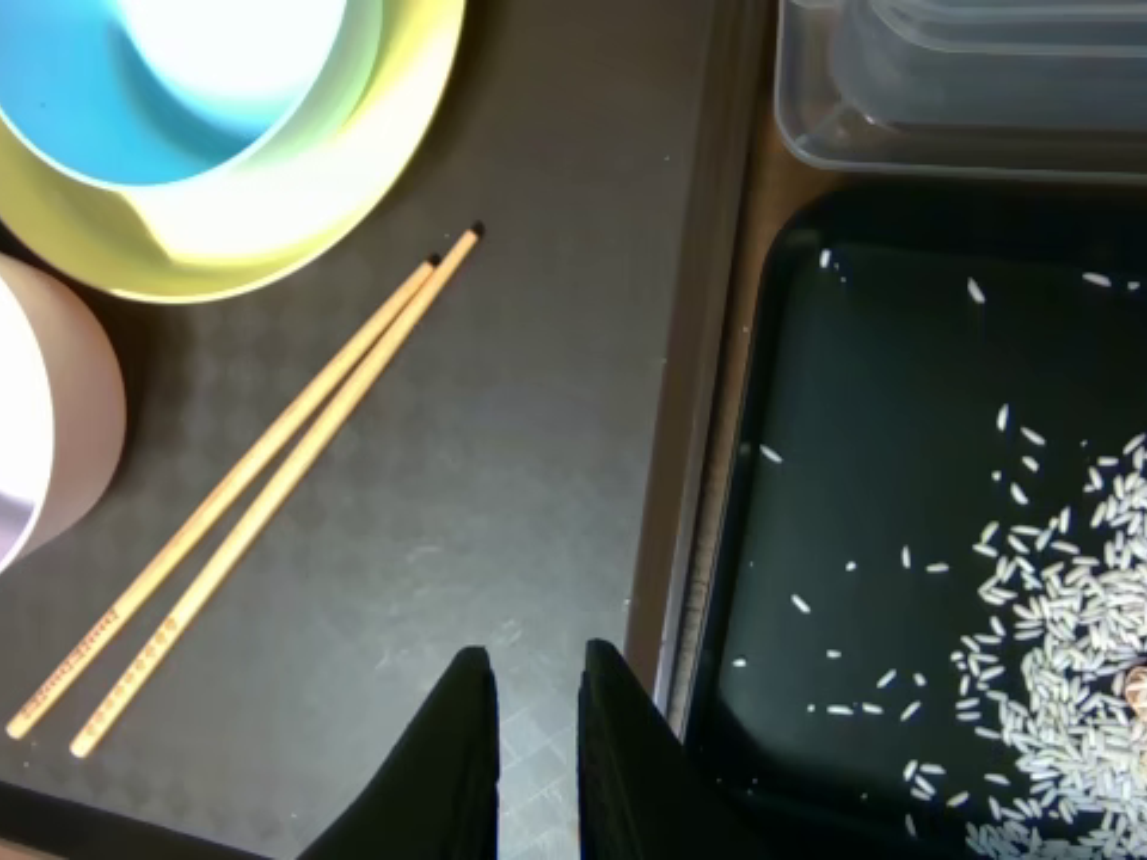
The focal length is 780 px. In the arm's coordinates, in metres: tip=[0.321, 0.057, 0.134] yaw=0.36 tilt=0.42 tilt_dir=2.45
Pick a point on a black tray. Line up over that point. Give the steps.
Black tray: at (892, 366)
Where the gripper would land: (624, 510)
Offset right in the picture ≈ 0.074 m
Offset up in the picture ≈ 0.044 m
Picture right, in the arm's axes = (cos(yaw), sin(yaw)) = (cos(0.36), sin(0.36)) = (0.936, 0.352)
Picture up, in the arm's axes = (-sin(yaw), cos(yaw)) = (-0.352, 0.936)
Move = offset right · picture right + offset up · picture up = 0.074 · (0.936, 0.352) + 0.044 · (-0.352, 0.936) = (0.054, 0.067) m
Goal = tip + move = (0.321, 0.057) + (0.054, 0.067) = (0.375, 0.124) m
Length of the move = √(0.054² + 0.067²) = 0.086 m
Lined up before moving (within 0.02 m)? 0.086 ≥ 0.02, so no
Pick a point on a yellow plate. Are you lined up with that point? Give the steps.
Yellow plate: at (197, 240)
Where the gripper would land: (624, 510)
Offset right in the picture ≈ -0.142 m
Offset up in the picture ≈ 0.085 m
Picture right, in the arm's axes = (cos(yaw), sin(yaw)) = (cos(0.36), sin(0.36)) = (0.936, 0.352)
Picture up, in the arm's axes = (-sin(yaw), cos(yaw)) = (-0.352, 0.936)
Move = offset right · picture right + offset up · picture up = -0.142 · (0.936, 0.352) + 0.085 · (-0.352, 0.936) = (-0.163, 0.030) m
Goal = tip + move = (0.321, 0.057) + (-0.163, 0.030) = (0.158, 0.087) m
Length of the move = √((-0.163)² + 0.030²) = 0.166 m
Lined up (within 0.02 m)? 0.166 ≥ 0.02, so no
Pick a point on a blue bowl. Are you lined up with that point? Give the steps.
Blue bowl: at (101, 70)
Where the gripper would land: (624, 510)
Offset right in the picture ≈ -0.162 m
Offset up in the picture ≈ 0.135 m
Picture right, in the arm's axes = (cos(yaw), sin(yaw)) = (cos(0.36), sin(0.36)) = (0.936, 0.352)
Picture up, in the arm's axes = (-sin(yaw), cos(yaw)) = (-0.352, 0.936)
Move = offset right · picture right + offset up · picture up = -0.162 · (0.936, 0.352) + 0.135 · (-0.352, 0.936) = (-0.199, 0.069) m
Goal = tip + move = (0.321, 0.057) + (-0.199, 0.069) = (0.122, 0.126) m
Length of the move = √((-0.199)² + 0.069²) = 0.211 m
Lined up (within 0.02 m)? 0.211 ≥ 0.02, so no
